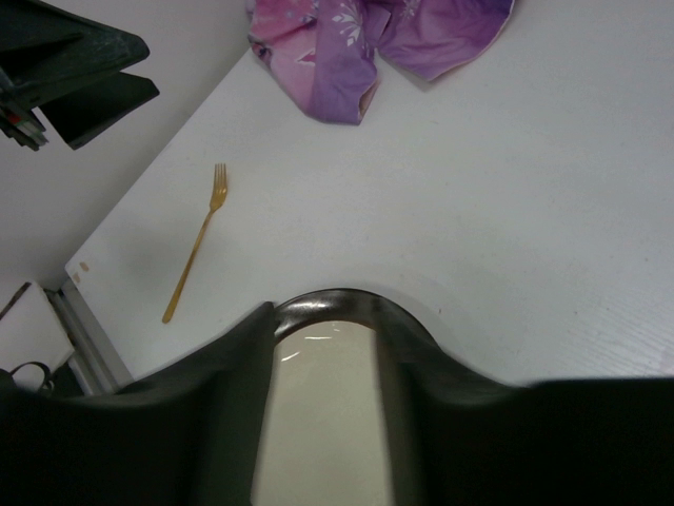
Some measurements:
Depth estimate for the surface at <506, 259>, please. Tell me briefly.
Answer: Seen from the camera, the surface at <506, 259> lies at a depth of 33.7 centimeters.
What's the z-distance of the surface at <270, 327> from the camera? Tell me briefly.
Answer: From the lens, the surface at <270, 327> is about 12.6 centimeters away.
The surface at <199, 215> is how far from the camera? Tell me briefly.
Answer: Seen from the camera, the surface at <199, 215> lies at a depth of 54.4 centimeters.
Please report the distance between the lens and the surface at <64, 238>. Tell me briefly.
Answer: The estimated depth of the surface at <64, 238> from the camera is 64.5 centimeters.
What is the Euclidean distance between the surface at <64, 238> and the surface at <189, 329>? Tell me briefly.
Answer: The real-world distance between the surface at <64, 238> and the surface at <189, 329> is approximately 33.8 centimeters.
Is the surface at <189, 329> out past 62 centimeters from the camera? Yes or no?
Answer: no
